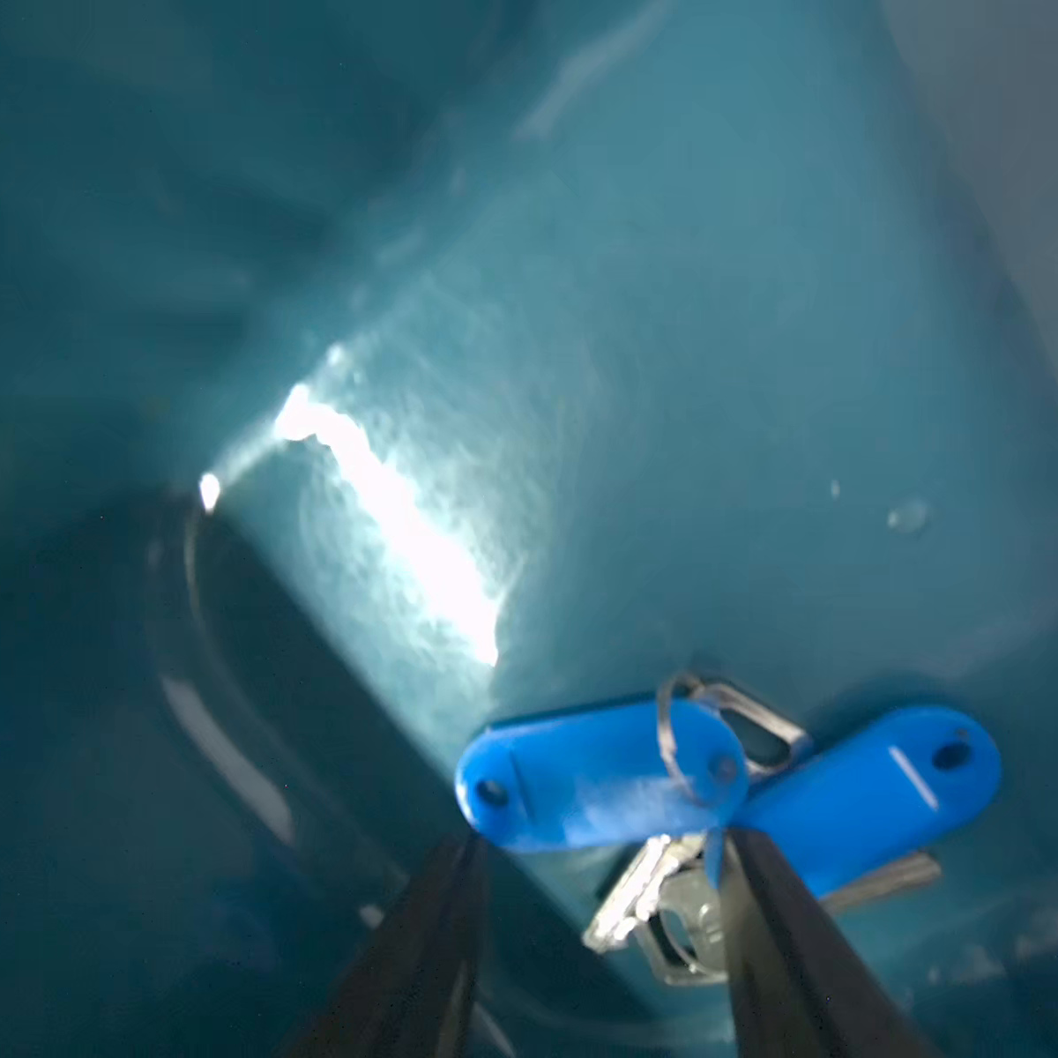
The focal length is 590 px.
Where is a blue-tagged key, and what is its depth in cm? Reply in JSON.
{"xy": [565, 780], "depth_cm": 9.5}
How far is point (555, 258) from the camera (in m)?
0.08
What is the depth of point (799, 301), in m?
0.08
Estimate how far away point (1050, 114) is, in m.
0.07
